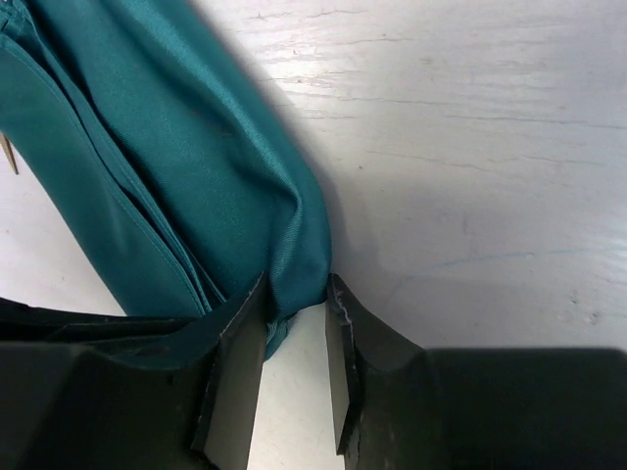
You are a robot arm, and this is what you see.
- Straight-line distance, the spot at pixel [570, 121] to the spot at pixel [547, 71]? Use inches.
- 0.5 in
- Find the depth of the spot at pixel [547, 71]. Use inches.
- 3.7 in
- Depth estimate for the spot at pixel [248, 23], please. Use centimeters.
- 13.6 cm
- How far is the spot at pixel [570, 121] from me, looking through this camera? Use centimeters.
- 9.3 cm
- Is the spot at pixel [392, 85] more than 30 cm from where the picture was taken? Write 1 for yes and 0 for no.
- 0
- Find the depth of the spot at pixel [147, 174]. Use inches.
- 7.1 in
